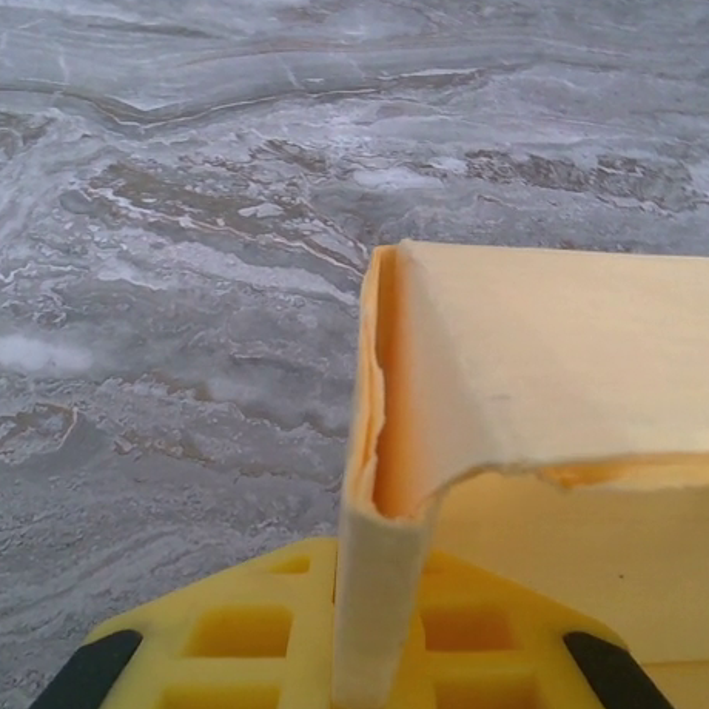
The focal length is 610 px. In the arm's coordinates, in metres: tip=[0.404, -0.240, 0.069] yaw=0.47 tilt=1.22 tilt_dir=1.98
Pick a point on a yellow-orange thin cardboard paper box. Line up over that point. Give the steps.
Yellow-orange thin cardboard paper box: at (597, 424)
Where the gripper would land: (350, 572)
Gap right in the picture ~ 0.010 m
Gap up in the picture ~ -0.012 m (as if seen from straight overhead; perspective puts the point's pixel above the landing spot)
Picture right, in the arm's axes = (cos(yaw), sin(yaw)) = (cos(0.47), sin(0.47)) = (0.892, 0.453)
Picture up, in the arm's axes = (-sin(yaw), cos(yaw)) = (-0.453, 0.892)
Move = gap right * picture right + gap up * picture up = 0.010 * (0.892, 0.453) + (-0.012) * (-0.453, 0.892) = (0.014, -0.006) m
Target = tip + move = (0.404, -0.240) + (0.014, -0.006) = (0.418, -0.246) m
Length of the move = sqrt(0.014**2 + (-0.006)**2) = 0.015 m
Lined up before moving (within 0.02 m)? 0.015 < 0.02, so yes
